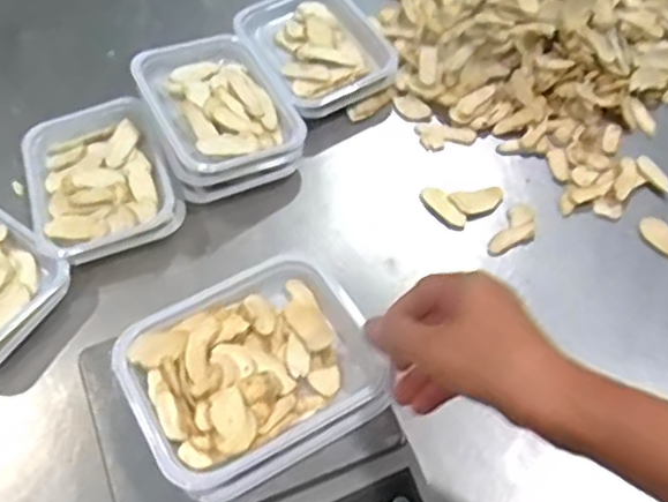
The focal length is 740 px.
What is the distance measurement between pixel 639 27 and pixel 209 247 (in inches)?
18.20

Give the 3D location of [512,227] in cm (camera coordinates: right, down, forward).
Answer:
(15.7, -2.0, 65.0)

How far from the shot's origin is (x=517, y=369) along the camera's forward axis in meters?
0.373

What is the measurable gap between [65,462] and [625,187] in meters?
0.521

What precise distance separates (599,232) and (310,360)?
0.320m

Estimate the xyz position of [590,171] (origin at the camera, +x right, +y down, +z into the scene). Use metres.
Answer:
(0.234, -0.073, 0.676)

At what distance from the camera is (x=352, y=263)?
634mm

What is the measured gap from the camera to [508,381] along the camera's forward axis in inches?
14.73

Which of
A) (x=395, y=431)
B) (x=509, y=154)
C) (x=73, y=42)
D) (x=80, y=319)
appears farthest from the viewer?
(x=73, y=42)

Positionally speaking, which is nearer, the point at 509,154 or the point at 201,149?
the point at 201,149

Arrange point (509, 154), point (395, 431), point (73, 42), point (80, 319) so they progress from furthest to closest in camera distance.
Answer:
point (73, 42) → point (509, 154) → point (80, 319) → point (395, 431)

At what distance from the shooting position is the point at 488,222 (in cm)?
65.3

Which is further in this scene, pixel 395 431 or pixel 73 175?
pixel 73 175

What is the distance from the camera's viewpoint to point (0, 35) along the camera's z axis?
767mm

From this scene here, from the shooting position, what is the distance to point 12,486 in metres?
0.552

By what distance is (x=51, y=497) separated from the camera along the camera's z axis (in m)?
0.550

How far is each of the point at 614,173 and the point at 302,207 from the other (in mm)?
282

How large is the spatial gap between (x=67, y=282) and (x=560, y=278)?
411 millimetres

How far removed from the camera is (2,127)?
0.721m

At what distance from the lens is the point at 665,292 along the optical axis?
611 millimetres

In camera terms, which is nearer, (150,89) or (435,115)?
(150,89)

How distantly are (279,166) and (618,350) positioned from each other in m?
0.329

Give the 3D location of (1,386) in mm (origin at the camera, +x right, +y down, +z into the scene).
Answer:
(-261, 106, 584)
